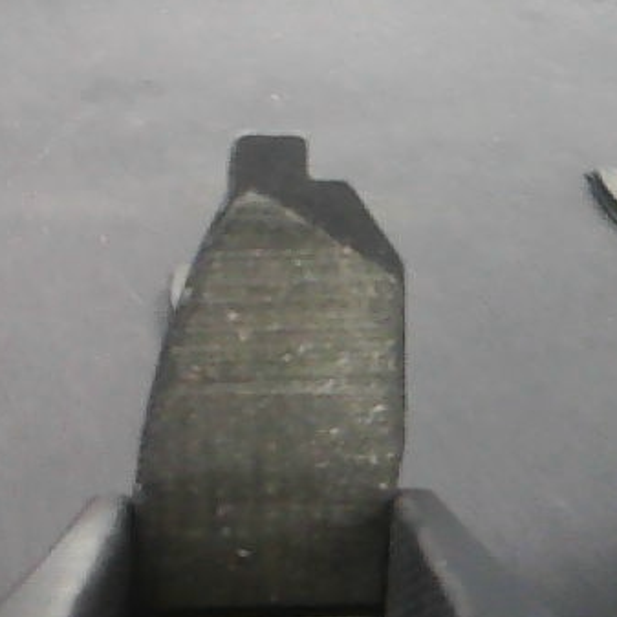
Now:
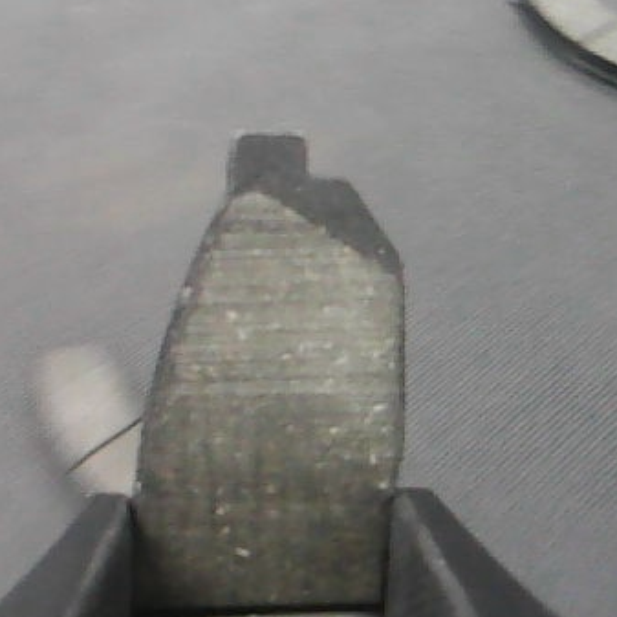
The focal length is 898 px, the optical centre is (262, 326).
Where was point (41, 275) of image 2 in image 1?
[188, 231]
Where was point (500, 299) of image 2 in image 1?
[506, 338]
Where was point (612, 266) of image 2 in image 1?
[597, 345]
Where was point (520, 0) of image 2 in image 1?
[594, 176]
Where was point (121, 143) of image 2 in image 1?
hidden
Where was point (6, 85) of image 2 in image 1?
[206, 123]
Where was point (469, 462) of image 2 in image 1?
[444, 420]
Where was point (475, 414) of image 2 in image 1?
[459, 396]
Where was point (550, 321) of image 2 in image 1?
[537, 361]
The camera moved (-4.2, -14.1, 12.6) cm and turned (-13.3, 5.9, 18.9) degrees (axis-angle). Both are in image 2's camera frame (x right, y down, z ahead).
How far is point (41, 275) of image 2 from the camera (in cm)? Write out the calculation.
Same point in image 1: (188, 231)
Lens distortion: small
Without the rotation = (188, 231) rotated by (13.3, -5.9, -18.9) degrees = (24, 59)
Shift in y = 59 - 275 = -216 px
Pixels from centre = 59 - 326 = -267 px
Depth = (focal length * move down - pixels from centre * move ahead) / shift = (898 * (-14.1) - (-267) * 12.6) / (-216) = (-12661.8 - (-3364.2)) / (-216) = -9297.6 / (-216) = 43.0 cm
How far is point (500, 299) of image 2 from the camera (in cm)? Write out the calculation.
Same point in image 1: (506, 338)
Lens distortion: small
Without the rotation = (506, 338) rotated by (13.3, -5.9, -18.9) degrees = (373, 66)
Shift in y = 66 - 299 = -233 px
Pixels from centre = 66 - 326 = -260 px
Depth = (focal length * move down - pixels from centre * move ahead) / shift = (898 * (-14.1) - (-260) * 12.6) / (-233) = (-12661.8 - (-3276)) / (-233) = -9385.8 / (-233) = 40.3 cm
